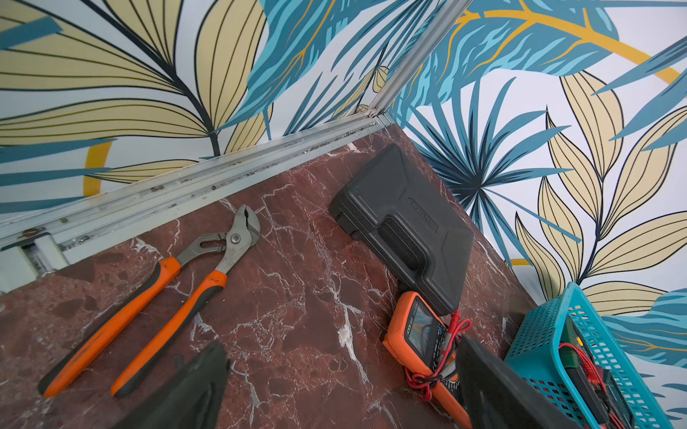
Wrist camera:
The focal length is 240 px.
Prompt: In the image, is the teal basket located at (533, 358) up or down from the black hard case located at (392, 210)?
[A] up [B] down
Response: [B]

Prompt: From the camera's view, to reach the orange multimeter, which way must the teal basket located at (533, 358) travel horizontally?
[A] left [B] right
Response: [A]

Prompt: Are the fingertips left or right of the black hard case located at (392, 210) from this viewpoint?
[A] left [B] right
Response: [A]

